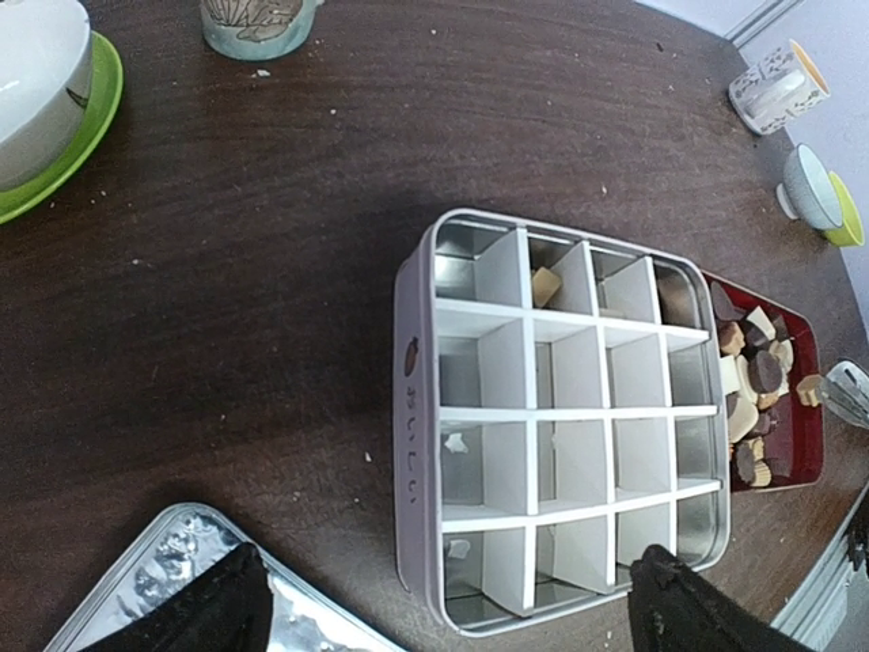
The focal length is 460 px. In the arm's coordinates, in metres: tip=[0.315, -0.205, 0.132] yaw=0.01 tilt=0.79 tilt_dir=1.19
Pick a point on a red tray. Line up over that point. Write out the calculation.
Red tray: at (794, 447)
Going straight down, the gripper lands at: (358, 520)
Error right in the image ≈ 0.412 m
Error up in the image ≈ 0.024 m
Image right, in the arm's axes = (cos(yaw), sin(yaw)) = (cos(0.01), sin(0.01)) = (1.000, 0.010)
Image up, in the arm's axes = (-sin(yaw), cos(yaw)) = (-0.010, 1.000)
Move = error right × image right + error up × image up = 0.412 × (1.000, 0.010) + 0.024 × (-0.010, 1.000) = (0.412, 0.028) m
Target = tip + move = (0.315, -0.205) + (0.412, 0.028) = (0.727, -0.177) m
Length of the move = √(0.412² + 0.028²) = 0.413 m
Lined up before the move (within 0.02 m)? 0.413 ≥ 0.02, so no
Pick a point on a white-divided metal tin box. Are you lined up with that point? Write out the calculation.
White-divided metal tin box: at (599, 387)
Going straight down, the gripper lands at: (358, 520)
Error right in the image ≈ 0.107 m
Error up in the image ≈ 0.063 m
Image right, in the arm's axes = (cos(yaw), sin(yaw)) = (cos(0.01), sin(0.01)) = (1.000, 0.010)
Image up, in the arm's axes = (-sin(yaw), cos(yaw)) = (-0.010, 1.000)
Move = error right × image right + error up × image up = 0.107 × (1.000, 0.010) + 0.063 × (-0.010, 1.000) = (0.106, 0.064) m
Target = tip + move = (0.315, -0.205) + (0.106, 0.064) = (0.421, -0.141) m
Length of the move = √(0.106² + 0.064²) = 0.124 m
Lined up (within 0.02 m)? 0.124 ≥ 0.02, so no
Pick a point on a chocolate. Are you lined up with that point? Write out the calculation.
Chocolate: at (765, 370)
Going straight down, the gripper lands at: (358, 520)
Error right in the image ≈ 0.298 m
Error up in the image ≈ 0.087 m
Image right, in the arm's axes = (cos(yaw), sin(yaw)) = (cos(0.01), sin(0.01)) = (1.000, 0.010)
Image up, in the arm's axes = (-sin(yaw), cos(yaw)) = (-0.010, 1.000)
Move = error right × image right + error up × image up = 0.298 × (1.000, 0.010) + 0.087 × (-0.010, 1.000) = (0.297, 0.090) m
Target = tip + move = (0.315, -0.205) + (0.297, 0.090) = (0.612, -0.115) m
Length of the move = √(0.297² + 0.090²) = 0.310 m
Lined up (within 0.02 m)? 0.310 ≥ 0.02, so no
